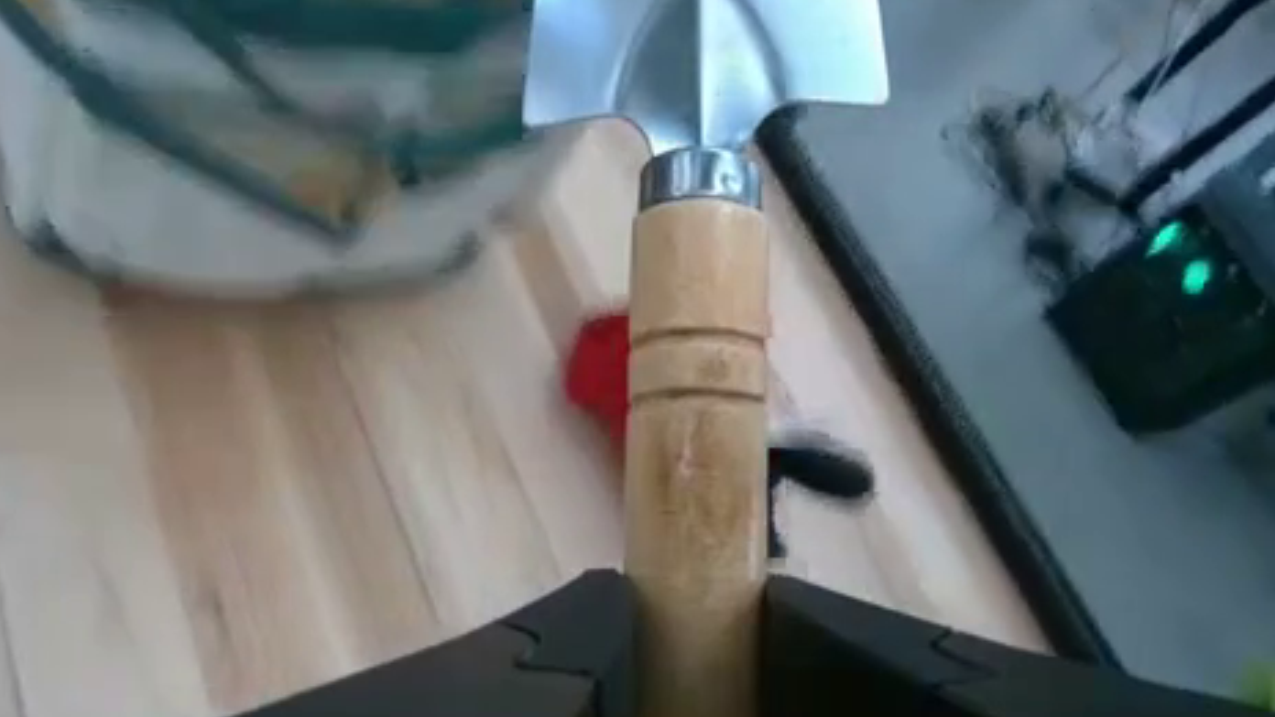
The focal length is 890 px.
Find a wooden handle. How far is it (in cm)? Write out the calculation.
Location: (699, 311)
Endpoints: (630, 576), (762, 578)
Size in the image = sqrt((762 - 630)^2 + (578 - 576)^2) = 132 px
Actual size: about 1.4 cm
Distance from the camera = focal length * actual size / size in the image = 890 * 1.4 / 132 = 9.4 cm
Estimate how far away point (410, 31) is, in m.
0.235
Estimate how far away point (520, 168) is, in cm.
31.8
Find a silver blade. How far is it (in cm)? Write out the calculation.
Location: (680, 48)
Endpoints: (531, 59), (883, 59)
Size in the image = 883 - 531 = 352 px
Actual size: about 4.9 cm
Distance from the camera = focal length * actual size / size in the image = 890 * 4.9 / 352 = 12.4 cm
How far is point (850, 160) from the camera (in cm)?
275.0
